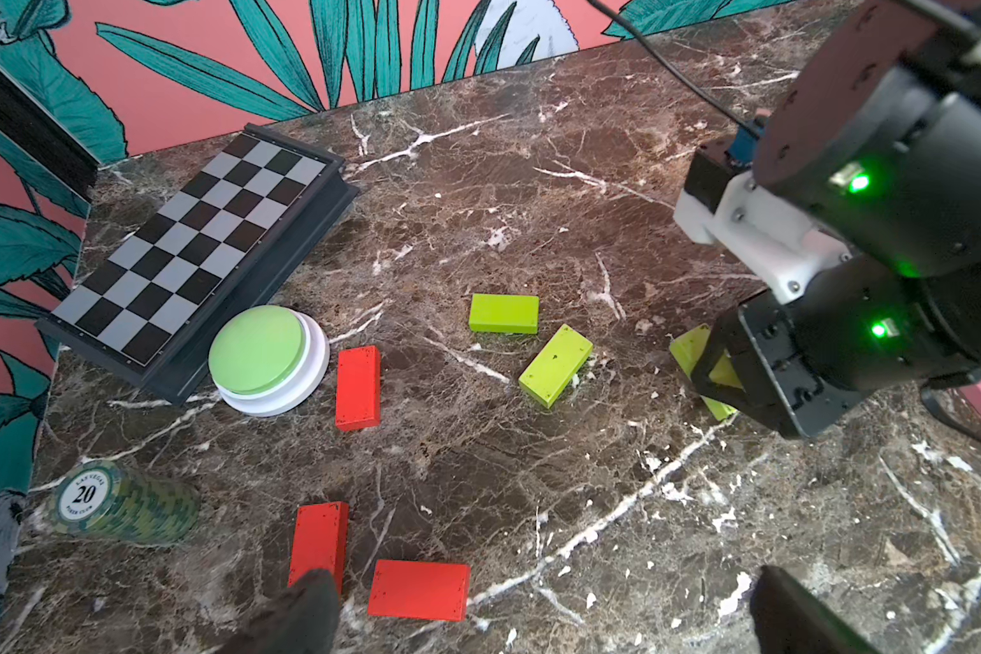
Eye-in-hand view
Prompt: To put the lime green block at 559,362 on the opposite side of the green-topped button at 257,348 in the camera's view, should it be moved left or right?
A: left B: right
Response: A

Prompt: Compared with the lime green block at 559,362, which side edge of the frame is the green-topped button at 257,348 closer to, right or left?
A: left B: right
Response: A

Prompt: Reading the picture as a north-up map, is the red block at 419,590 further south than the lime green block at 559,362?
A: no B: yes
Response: B

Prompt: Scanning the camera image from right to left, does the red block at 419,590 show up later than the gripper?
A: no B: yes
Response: B

